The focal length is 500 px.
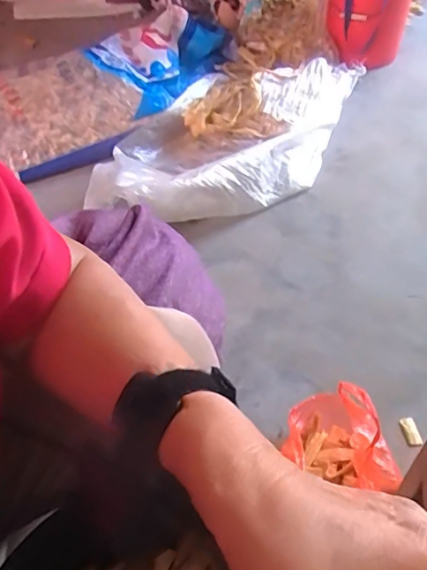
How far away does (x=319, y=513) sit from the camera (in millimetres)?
192

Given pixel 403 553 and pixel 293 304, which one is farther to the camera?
pixel 293 304

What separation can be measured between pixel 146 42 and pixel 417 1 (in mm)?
1068

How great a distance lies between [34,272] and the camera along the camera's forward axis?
0.969 ft

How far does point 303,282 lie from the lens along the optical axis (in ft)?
3.097

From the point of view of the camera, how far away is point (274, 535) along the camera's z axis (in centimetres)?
18.7

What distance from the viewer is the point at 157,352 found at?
27.5 centimetres

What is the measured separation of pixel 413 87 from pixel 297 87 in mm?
391

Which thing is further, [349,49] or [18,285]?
[349,49]

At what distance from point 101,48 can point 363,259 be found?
0.831 m

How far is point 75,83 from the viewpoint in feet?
3.989

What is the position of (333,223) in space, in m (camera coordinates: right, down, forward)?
(0.254, -0.130, 1.062)

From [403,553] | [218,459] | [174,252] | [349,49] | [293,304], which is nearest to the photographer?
[403,553]

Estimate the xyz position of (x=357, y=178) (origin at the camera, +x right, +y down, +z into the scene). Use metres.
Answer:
(0.334, -0.245, 1.163)

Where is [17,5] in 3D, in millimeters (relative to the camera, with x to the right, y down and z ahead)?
(-768, -1091, 1982)

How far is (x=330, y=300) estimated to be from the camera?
0.906 m

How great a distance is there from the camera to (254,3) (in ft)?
4.317

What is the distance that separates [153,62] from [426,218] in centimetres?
75.5

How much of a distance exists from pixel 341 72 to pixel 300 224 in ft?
1.828

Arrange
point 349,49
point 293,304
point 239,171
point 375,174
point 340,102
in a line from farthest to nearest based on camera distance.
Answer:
point 349,49, point 340,102, point 375,174, point 239,171, point 293,304

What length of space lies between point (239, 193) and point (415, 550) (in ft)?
2.982

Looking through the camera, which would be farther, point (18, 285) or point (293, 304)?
point (293, 304)

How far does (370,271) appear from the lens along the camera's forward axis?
0.963 meters
